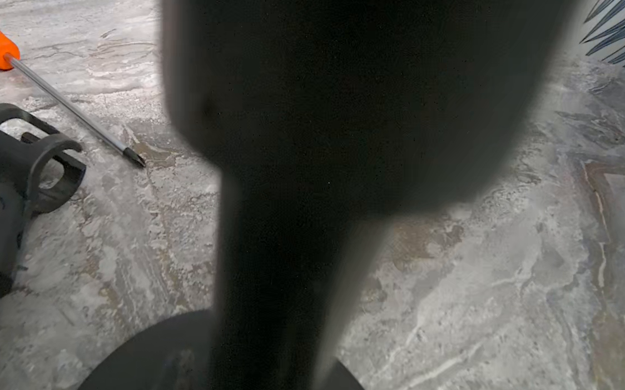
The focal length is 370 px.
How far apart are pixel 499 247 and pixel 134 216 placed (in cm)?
19.4

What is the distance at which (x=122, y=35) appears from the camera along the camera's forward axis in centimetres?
30.5

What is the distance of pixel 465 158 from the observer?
0.175ft

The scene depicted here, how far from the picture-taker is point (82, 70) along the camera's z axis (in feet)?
0.83

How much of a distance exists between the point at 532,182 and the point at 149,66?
0.28 meters

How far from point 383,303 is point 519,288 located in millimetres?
73

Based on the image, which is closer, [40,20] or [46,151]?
[46,151]

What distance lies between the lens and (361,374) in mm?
158

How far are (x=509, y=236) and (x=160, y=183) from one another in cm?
19.5

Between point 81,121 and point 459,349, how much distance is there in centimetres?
23.3

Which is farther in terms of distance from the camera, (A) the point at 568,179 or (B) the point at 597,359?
(A) the point at 568,179

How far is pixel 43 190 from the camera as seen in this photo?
6.33 inches

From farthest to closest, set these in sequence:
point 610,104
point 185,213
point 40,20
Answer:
point 610,104
point 40,20
point 185,213

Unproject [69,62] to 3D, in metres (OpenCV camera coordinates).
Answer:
(-0.191, -0.098, 0.256)

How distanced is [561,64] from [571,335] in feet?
1.19

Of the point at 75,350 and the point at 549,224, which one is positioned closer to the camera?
the point at 75,350

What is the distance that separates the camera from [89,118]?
0.697ft

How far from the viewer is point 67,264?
0.15 meters

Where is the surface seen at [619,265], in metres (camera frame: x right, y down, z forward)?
(0.158, 0.033, 0.242)

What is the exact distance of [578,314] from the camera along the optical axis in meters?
0.21

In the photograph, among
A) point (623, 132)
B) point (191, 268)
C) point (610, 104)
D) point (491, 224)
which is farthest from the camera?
point (610, 104)

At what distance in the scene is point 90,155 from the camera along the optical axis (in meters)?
0.20

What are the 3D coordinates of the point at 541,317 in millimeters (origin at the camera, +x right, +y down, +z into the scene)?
(101, 51, 203)
